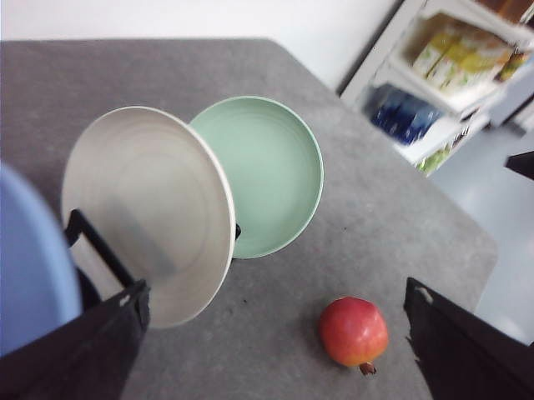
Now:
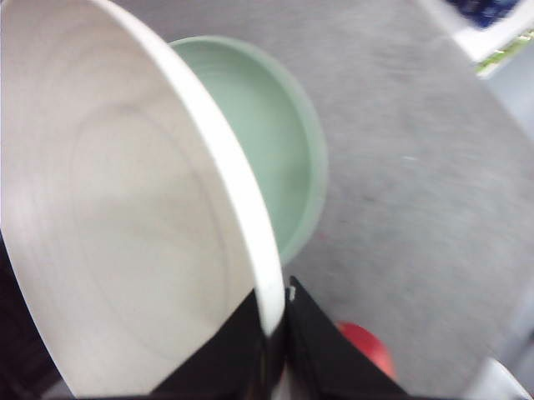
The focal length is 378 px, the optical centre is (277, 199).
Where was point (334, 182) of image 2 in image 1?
[318, 215]
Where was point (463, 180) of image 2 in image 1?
[410, 222]
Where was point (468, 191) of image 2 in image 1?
[415, 229]
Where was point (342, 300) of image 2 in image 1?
[337, 293]
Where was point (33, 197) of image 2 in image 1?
[168, 158]
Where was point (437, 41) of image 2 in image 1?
[372, 135]
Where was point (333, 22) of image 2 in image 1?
[303, 120]
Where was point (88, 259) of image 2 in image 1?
[203, 189]
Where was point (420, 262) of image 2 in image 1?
[390, 273]
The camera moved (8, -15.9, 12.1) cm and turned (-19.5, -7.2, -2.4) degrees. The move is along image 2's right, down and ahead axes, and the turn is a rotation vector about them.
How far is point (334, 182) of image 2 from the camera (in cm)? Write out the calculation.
Same point in image 1: (318, 215)
Lens distortion: small
With the camera's turn undone = (318, 215) rotated by (19.5, 7.2, 2.4) degrees = (373, 85)
Shift in y = 85 − 182 = -97 px
Pixels from centre = 85 − 199 = -114 px
Depth = (focal length × move down − pixels from centre × move ahead) ÷ shift = (378 × (-15.9) − (-114) × 12.1) ÷ (-97) = (-6010.2 − (-1379.4)) ÷ (-97) = -4630.8 ÷ (-97) = 47.7 cm
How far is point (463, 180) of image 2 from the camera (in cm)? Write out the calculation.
Same point in image 1: (410, 222)
Lens distortion: small
With the camera's turn undone = (410, 222) rotated by (19.5, 7.2, 2.4) degrees = (474, 95)
Shift in y = 95 − 180 = -85 px
Pixels from centre = 95 − 199 = -104 px
Depth = (focal length × move down − pixels from centre × move ahead) ÷ shift = (378 × (-15.9) − (-104) × 12.1) ÷ (-85) = (-6010.2 − (-1258.4)) ÷ (-85) = -4751.8 ÷ (-85) = 55.9 cm
